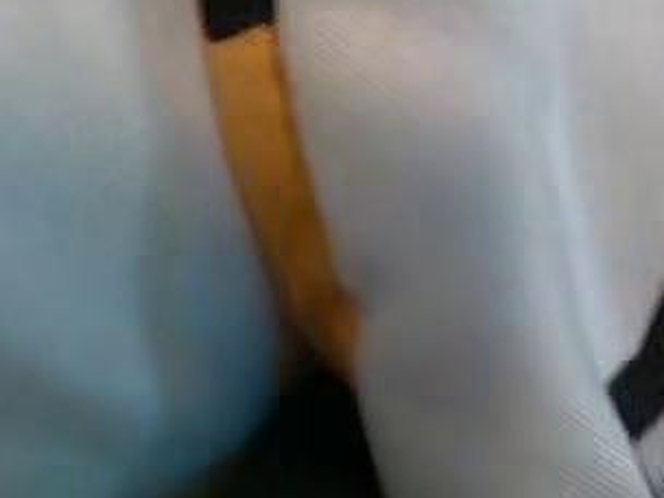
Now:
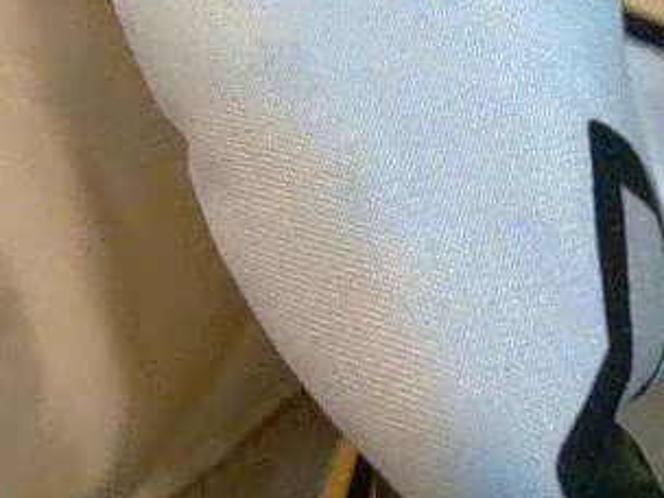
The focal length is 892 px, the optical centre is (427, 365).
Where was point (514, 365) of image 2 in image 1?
moved
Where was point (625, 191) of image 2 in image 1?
on the gripper
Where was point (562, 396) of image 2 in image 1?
moved
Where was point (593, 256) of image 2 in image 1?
moved
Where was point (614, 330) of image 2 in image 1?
on the gripper
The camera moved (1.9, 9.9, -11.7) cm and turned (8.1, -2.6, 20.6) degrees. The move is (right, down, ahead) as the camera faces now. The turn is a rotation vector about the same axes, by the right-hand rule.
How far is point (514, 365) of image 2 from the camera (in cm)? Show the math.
In image 1: it moved, so can't triangulate
Depth by eye ≈ 6.0 cm
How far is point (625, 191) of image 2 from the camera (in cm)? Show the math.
In image 1: it moves with the camera, so can't triangulate
Depth by eye ≈ 7.4 cm
